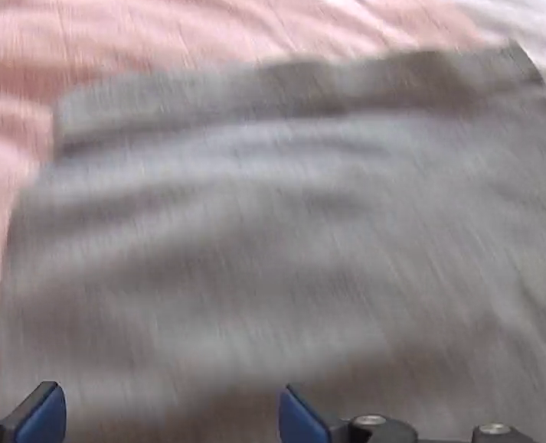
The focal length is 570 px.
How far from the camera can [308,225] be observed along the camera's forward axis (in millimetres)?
248

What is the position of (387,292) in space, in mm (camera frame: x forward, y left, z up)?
(229, -48, -29)

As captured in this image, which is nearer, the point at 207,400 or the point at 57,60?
the point at 207,400

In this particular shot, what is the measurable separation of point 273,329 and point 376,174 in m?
0.11

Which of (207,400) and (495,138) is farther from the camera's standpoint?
(495,138)

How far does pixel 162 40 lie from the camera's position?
1.098 feet

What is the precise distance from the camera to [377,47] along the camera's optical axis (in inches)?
14.90

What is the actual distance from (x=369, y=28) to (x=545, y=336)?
0.25 meters

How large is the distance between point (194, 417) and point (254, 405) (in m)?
0.02

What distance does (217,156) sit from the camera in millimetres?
274

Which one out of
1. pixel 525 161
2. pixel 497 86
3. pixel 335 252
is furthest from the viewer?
pixel 497 86

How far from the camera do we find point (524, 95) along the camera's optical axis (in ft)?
1.23

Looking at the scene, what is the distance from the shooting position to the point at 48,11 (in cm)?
34.2

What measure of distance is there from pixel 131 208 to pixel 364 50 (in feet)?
0.69

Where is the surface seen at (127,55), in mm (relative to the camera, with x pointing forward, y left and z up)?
(321, 84, 100)

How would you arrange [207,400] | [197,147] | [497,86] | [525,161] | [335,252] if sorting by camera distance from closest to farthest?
[207,400], [335,252], [197,147], [525,161], [497,86]

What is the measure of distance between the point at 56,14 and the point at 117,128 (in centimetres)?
12.4

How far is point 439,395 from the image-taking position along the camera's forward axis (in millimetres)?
205

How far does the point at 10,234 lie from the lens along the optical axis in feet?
0.74

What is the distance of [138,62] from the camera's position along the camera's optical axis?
0.32 metres

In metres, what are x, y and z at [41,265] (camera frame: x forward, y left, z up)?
(0.217, 0.094, -0.017)

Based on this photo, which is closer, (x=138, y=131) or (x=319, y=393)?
(x=319, y=393)

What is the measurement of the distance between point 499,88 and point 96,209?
0.29 m
